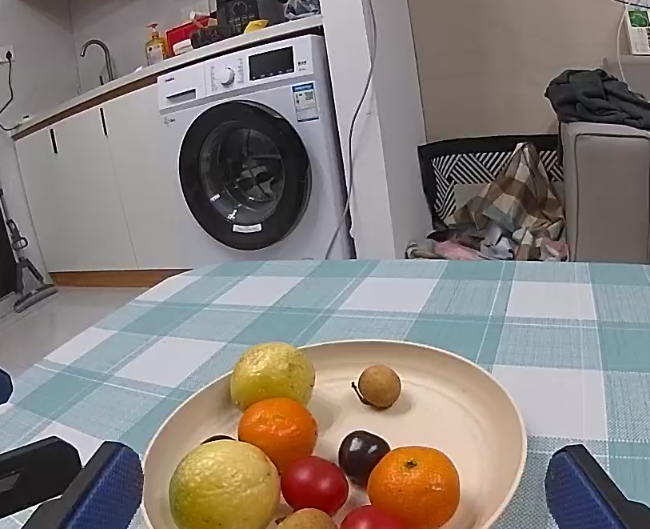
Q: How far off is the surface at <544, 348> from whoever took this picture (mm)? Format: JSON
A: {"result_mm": 330}
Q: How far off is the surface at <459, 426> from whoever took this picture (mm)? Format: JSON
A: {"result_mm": 259}
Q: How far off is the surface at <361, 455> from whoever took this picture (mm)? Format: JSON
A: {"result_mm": 227}
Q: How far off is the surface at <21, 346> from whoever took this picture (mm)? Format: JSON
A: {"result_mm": 1766}
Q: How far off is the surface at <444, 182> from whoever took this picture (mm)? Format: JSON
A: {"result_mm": 1864}
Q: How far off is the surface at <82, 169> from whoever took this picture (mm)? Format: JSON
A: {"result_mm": 2024}
